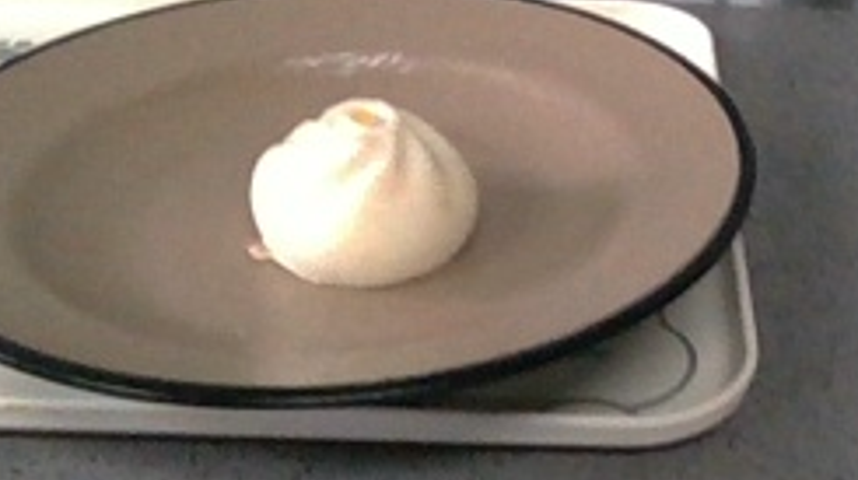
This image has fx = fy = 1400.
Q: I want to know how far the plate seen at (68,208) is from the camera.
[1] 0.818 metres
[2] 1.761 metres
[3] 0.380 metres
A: 3
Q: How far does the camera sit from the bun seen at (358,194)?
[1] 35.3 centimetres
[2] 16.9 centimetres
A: 1
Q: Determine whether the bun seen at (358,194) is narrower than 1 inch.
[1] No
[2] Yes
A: 1
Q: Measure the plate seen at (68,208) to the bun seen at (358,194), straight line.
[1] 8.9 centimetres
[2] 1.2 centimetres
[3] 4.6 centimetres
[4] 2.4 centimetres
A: 1
